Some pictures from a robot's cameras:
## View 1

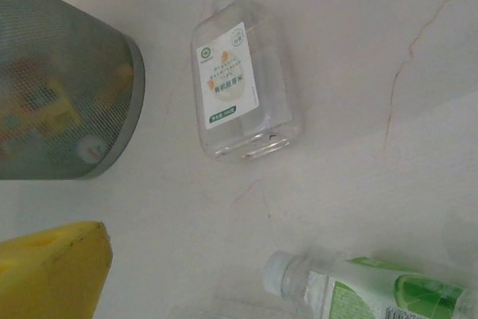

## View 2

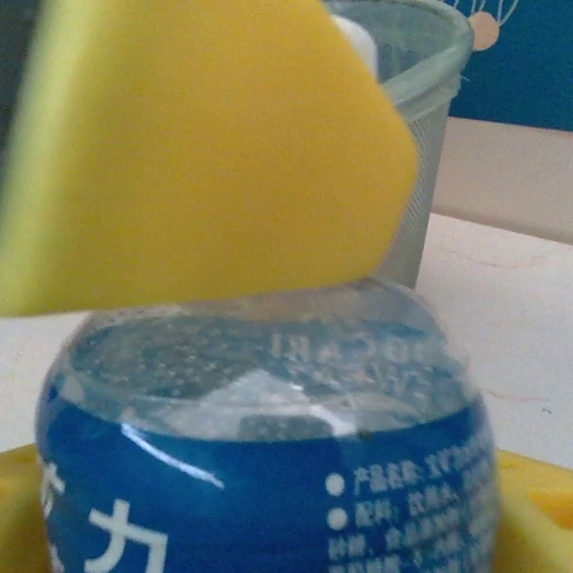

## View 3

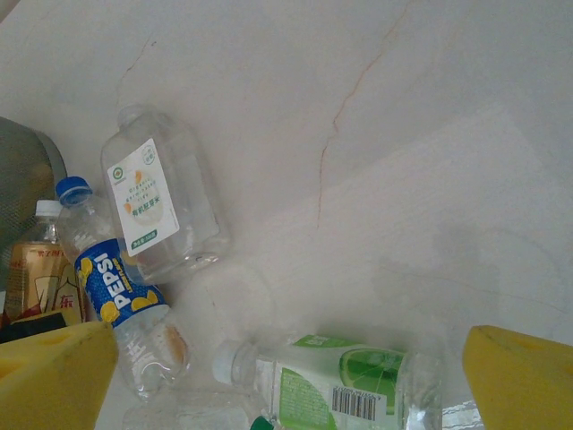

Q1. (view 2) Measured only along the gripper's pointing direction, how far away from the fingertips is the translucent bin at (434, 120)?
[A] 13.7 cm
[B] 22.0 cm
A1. [B]

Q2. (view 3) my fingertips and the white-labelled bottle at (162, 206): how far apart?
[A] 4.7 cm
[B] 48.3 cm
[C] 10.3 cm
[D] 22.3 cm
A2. [D]

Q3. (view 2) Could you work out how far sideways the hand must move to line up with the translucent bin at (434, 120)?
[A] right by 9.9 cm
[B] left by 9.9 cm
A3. [A]

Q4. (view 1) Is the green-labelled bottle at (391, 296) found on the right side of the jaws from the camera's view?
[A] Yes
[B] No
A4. [A]

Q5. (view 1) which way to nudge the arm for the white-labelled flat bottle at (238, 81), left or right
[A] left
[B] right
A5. [A]

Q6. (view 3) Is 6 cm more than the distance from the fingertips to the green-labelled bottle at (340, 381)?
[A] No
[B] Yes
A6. [A]

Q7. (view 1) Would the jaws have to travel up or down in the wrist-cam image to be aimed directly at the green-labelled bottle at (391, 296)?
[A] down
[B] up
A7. [A]

